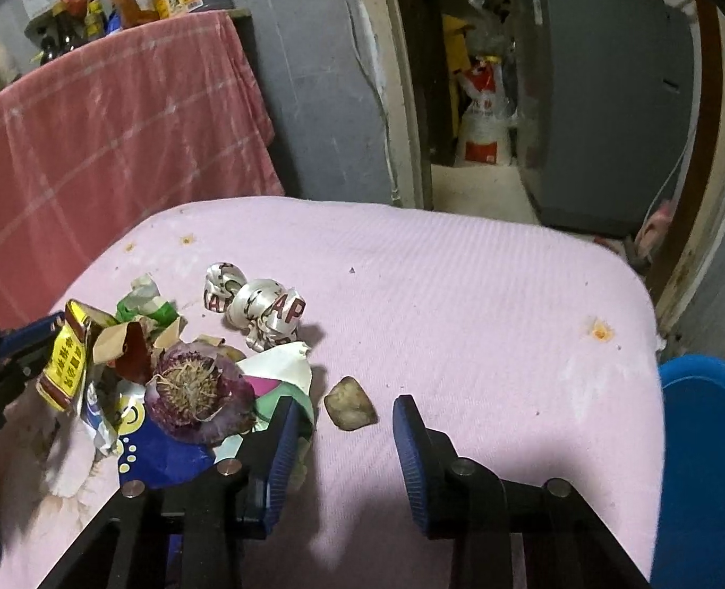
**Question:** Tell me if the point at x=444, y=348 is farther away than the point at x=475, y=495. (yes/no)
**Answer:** Yes.

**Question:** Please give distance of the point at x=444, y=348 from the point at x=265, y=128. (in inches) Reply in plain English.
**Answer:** The point at x=444, y=348 and the point at x=265, y=128 are 22 inches apart.

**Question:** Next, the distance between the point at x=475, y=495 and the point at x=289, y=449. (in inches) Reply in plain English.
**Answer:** The point at x=475, y=495 and the point at x=289, y=449 sit about 2 inches from each other.

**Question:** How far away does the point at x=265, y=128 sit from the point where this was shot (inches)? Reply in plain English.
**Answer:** The point at x=265, y=128 appears at a camera distance of 21 inches.

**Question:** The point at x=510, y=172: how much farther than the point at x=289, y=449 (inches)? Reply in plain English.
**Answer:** Taking the point at x=289, y=449 as the reference, the point at x=510, y=172 is farther away by 46 inches.

